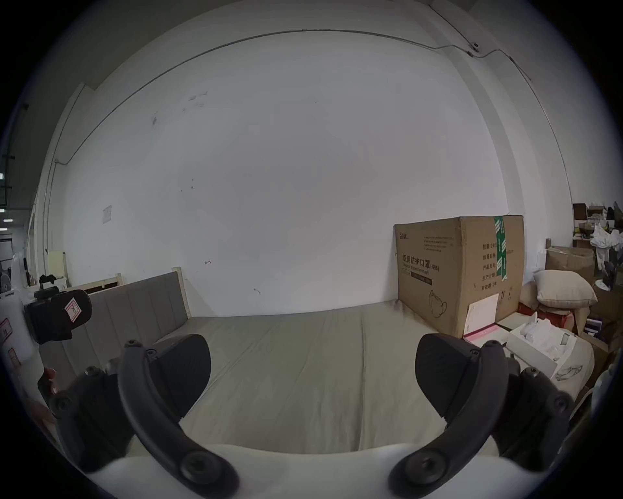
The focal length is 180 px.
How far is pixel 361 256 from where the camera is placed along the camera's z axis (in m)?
1.124

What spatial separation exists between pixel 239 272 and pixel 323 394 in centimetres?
90.0

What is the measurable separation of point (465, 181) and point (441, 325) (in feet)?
3.736

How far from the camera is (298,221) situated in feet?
3.649

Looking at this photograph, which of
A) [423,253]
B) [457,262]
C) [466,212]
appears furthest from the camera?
[466,212]

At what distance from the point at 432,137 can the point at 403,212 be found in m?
0.682

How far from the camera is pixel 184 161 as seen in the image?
1.080 m

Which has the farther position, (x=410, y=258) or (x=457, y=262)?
(x=410, y=258)

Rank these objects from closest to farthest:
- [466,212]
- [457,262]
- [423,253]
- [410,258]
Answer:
[457,262] → [423,253] → [410,258] → [466,212]

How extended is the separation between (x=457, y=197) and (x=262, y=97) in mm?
1627

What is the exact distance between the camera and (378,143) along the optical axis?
3.467 ft

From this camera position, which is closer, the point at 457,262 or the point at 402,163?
the point at 457,262

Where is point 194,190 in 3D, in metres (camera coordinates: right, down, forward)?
(-0.832, -0.420, 1.096)

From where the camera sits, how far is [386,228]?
1109 mm

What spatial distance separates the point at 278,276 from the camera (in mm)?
1133

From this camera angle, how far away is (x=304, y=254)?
3.692 ft

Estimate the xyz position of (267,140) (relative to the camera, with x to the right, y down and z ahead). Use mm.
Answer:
(-290, -731, 1070)

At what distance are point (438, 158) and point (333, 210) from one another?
0.912m

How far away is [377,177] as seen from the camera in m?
1.080

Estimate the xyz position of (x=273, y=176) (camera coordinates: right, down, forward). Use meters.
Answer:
(-0.238, -0.460, 1.092)

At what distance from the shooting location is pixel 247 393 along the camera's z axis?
44.5 cm

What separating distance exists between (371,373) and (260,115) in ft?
5.153
